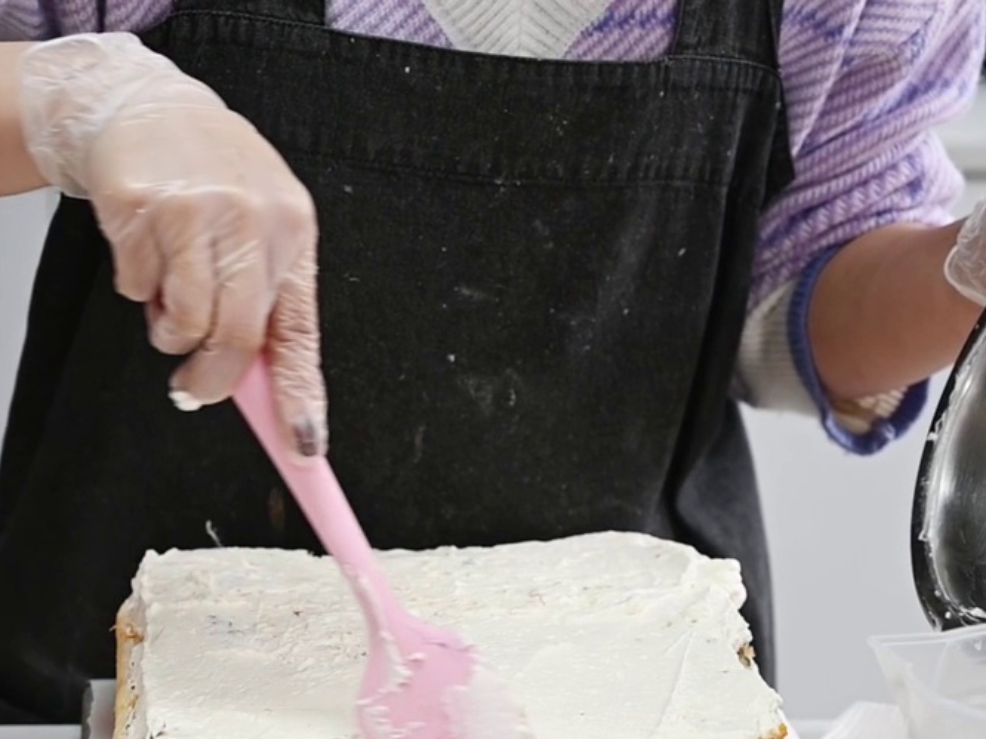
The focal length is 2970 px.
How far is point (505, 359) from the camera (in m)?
1.513
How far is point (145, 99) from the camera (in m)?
1.238
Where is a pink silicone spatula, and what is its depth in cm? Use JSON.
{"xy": [425, 696], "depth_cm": 125.3}
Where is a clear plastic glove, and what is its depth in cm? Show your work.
Pixel: (184, 216)
Opposite edges: (64, 39), (324, 445)
Span in pixels = √((324 − 64)² + (445 − 39)²) = 482 px
Real span ≈ 19.9 cm
Distance = focal length × real span / span in pixels = 2970 × 19.9 / 482 = 122.6 cm
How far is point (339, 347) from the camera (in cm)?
149.9
